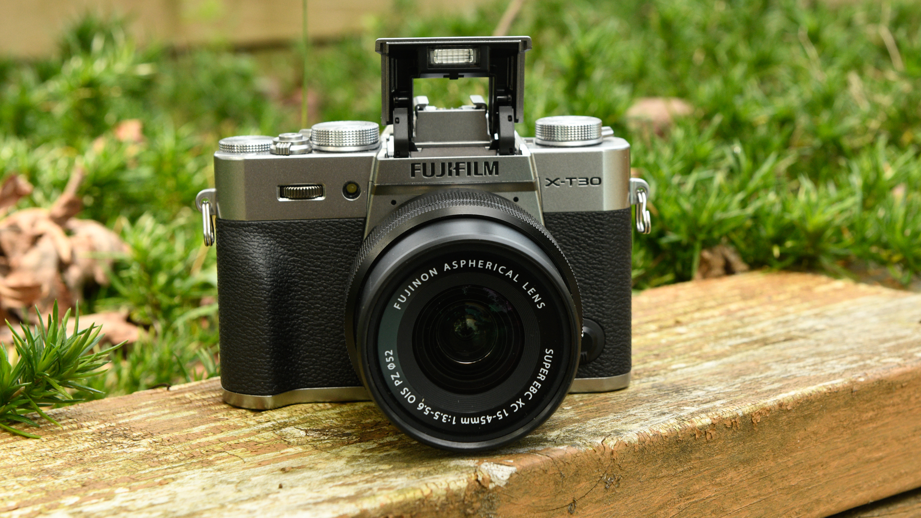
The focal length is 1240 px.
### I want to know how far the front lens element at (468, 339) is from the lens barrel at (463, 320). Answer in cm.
0.5cm

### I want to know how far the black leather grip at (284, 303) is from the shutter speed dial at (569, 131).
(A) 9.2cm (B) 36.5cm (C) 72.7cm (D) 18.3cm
A

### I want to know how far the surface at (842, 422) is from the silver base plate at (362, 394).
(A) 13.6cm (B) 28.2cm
A

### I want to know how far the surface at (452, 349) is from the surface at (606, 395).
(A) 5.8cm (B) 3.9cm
A

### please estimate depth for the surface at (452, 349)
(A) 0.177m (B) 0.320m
B

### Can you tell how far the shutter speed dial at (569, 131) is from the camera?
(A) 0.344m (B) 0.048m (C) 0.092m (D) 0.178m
A

